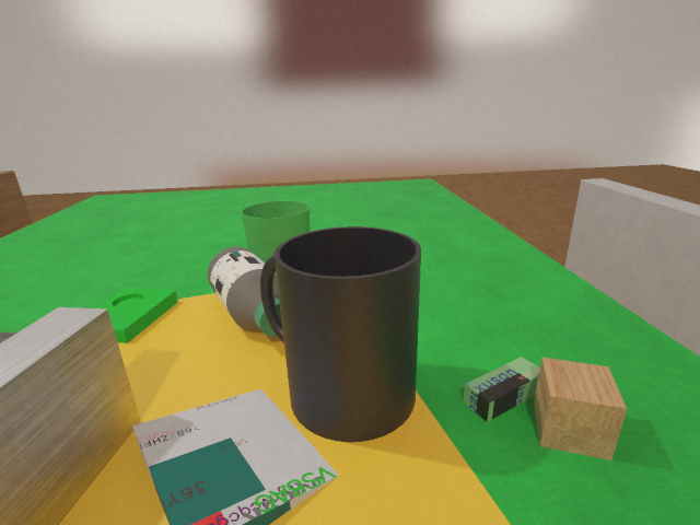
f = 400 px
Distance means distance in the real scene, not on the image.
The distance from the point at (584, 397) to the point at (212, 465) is 0.217 m.
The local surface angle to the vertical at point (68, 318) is 90 deg.
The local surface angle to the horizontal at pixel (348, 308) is 90 deg.
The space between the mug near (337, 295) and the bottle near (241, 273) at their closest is 0.011 m.
